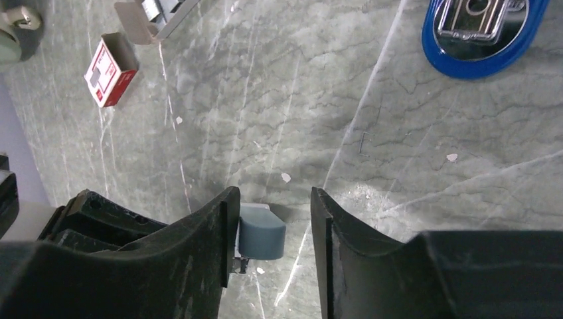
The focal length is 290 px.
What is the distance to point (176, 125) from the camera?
0.246 meters

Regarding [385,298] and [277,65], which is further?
[277,65]

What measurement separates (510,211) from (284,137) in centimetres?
12.0

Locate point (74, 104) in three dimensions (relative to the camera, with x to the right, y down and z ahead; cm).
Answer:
(-27.1, -6.9, 36.4)

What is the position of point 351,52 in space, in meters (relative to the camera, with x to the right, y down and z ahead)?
(0.032, -0.052, 0.142)

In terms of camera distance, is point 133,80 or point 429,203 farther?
point 133,80

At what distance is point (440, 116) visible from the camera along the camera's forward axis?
0.127 metres

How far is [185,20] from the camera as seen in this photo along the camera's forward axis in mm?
203

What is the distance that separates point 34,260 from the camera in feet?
0.122

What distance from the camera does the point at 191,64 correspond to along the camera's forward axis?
0.213m

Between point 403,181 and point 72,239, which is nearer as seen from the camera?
point 403,181

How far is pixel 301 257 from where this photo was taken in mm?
205

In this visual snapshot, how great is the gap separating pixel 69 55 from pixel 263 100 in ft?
0.957

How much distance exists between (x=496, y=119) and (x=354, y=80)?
0.208ft

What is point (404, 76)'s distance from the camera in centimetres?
13.1

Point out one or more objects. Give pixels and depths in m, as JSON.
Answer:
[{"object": "red-and-white box", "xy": [109, 70], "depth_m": 0.254}]

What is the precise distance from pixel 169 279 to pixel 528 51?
14.0 cm

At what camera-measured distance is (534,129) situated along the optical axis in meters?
0.110
